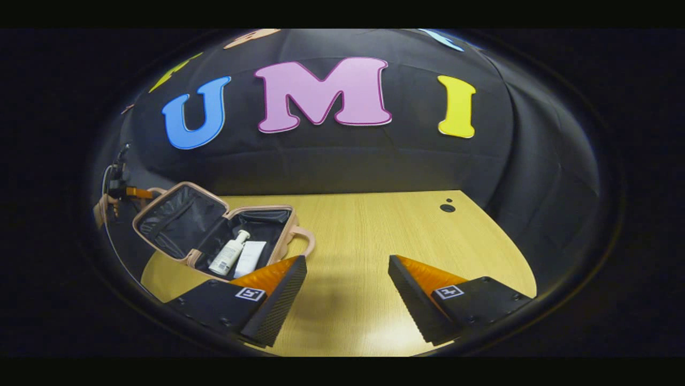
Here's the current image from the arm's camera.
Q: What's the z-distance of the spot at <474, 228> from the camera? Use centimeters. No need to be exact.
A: 38 cm
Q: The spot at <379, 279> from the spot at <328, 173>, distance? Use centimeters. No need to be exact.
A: 38 cm
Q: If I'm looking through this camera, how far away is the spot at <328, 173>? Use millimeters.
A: 514 mm
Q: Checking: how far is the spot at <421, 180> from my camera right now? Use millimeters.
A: 537 mm
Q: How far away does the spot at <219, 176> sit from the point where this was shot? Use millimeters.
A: 489 mm
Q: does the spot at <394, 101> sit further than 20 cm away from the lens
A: yes
